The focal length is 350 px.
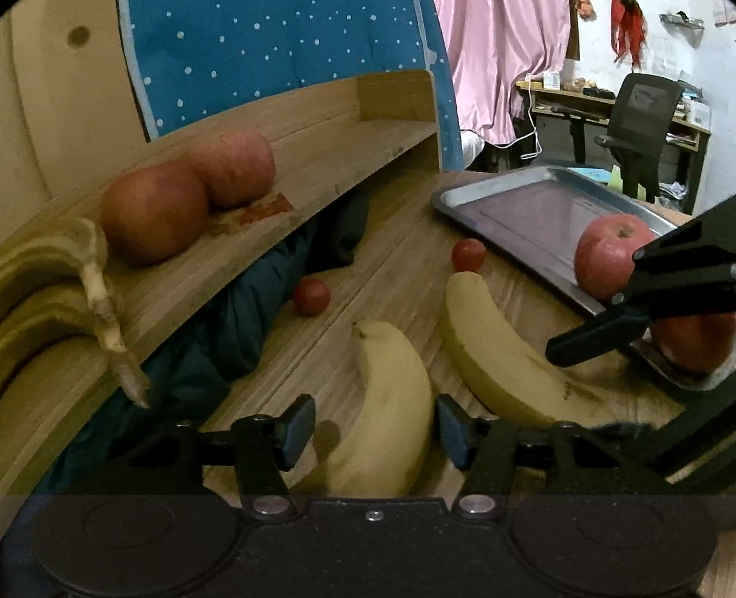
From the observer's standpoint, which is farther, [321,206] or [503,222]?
[503,222]

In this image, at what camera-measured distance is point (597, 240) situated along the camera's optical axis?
0.594ft

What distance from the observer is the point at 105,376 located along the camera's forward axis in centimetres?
12.1

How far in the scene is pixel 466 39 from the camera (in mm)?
1684

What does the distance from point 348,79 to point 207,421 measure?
41.4 cm

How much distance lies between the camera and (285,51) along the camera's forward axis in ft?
1.015

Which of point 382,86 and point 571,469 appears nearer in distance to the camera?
point 571,469

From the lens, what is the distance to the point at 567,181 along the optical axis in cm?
34.8

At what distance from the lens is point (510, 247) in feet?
0.800

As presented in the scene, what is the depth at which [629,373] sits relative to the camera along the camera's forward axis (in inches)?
6.12

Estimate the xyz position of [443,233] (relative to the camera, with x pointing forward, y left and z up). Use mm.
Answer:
(297, -65, 57)

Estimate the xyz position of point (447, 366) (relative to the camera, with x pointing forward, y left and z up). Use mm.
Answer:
(185, -43, -36)

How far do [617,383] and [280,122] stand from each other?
0.357 metres

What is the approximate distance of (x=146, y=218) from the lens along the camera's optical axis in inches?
6.47

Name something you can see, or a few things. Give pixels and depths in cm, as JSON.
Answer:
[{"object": "wooden shelf", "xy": [323, 150], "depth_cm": 32.3}]

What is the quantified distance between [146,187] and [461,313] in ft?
0.617

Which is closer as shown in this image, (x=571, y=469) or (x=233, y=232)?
(x=571, y=469)

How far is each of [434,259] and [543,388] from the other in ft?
0.500
